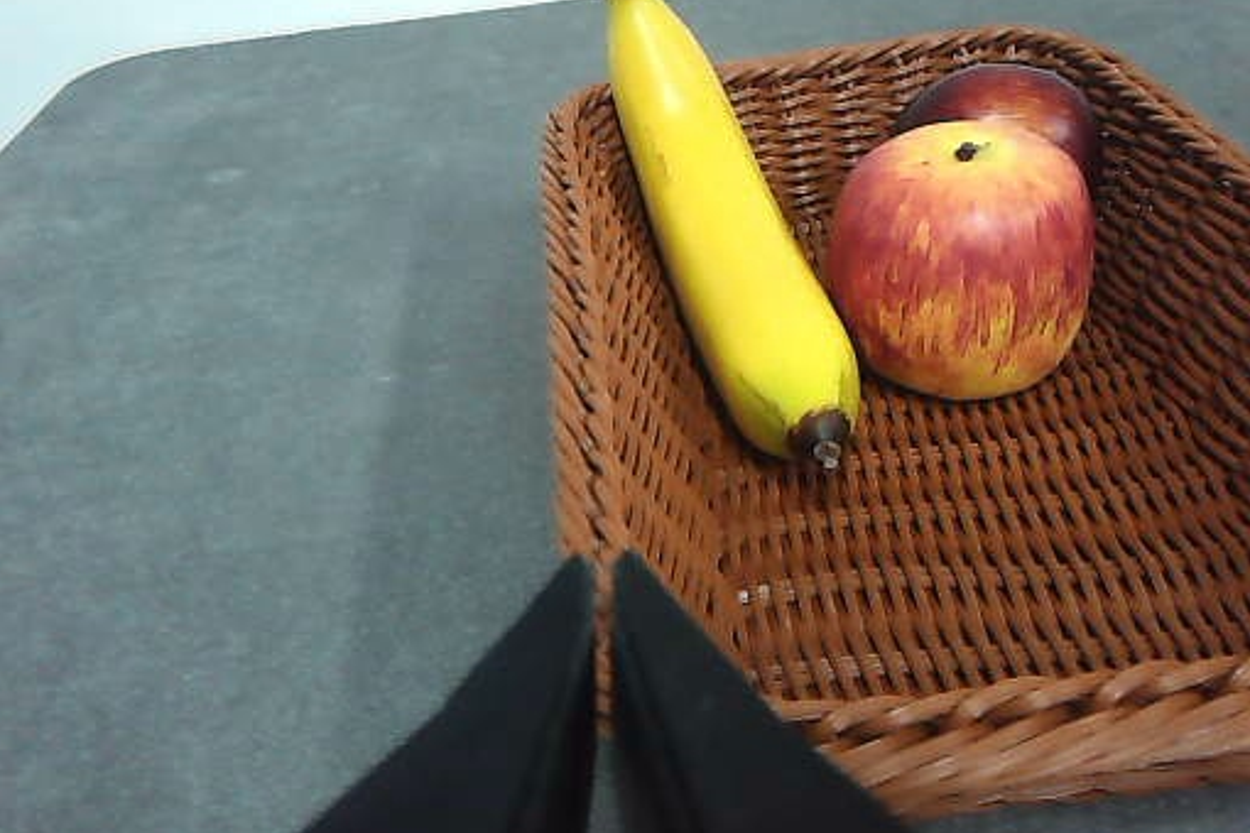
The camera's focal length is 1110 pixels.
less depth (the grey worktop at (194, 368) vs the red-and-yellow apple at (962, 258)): red-and-yellow apple
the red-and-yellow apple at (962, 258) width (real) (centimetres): 6.7
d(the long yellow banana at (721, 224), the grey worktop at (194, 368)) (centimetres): 19.1
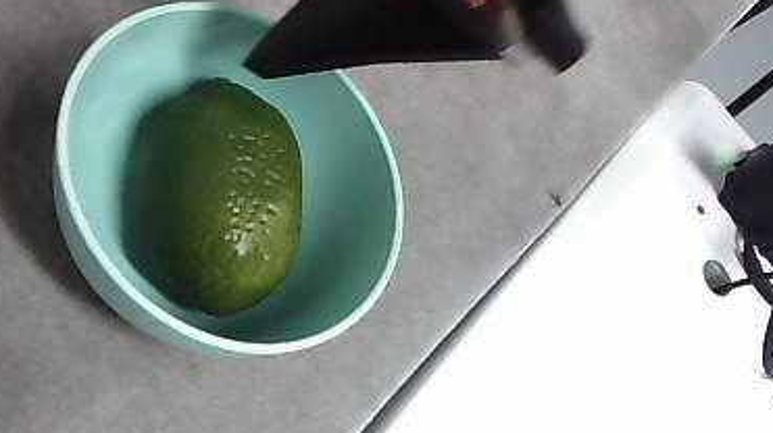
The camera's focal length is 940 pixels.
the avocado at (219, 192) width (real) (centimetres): 5.0
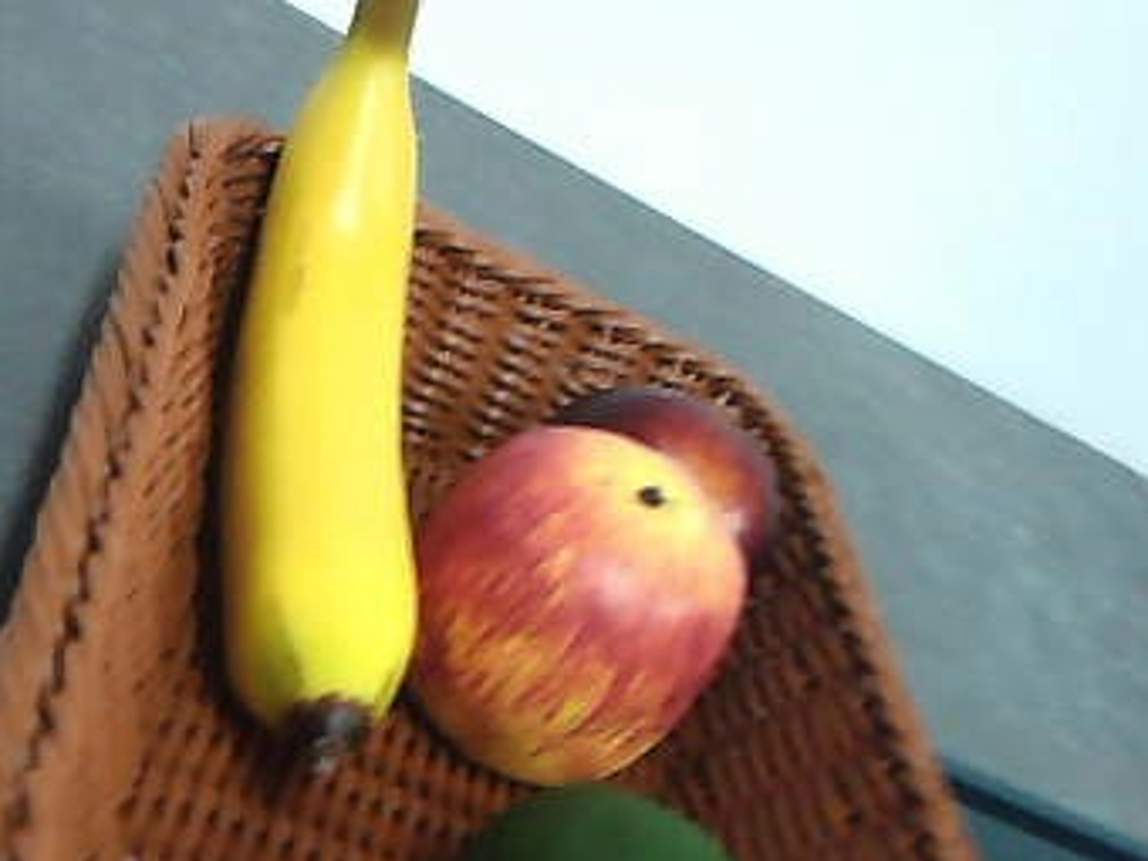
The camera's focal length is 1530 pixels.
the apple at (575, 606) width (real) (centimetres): 7.6
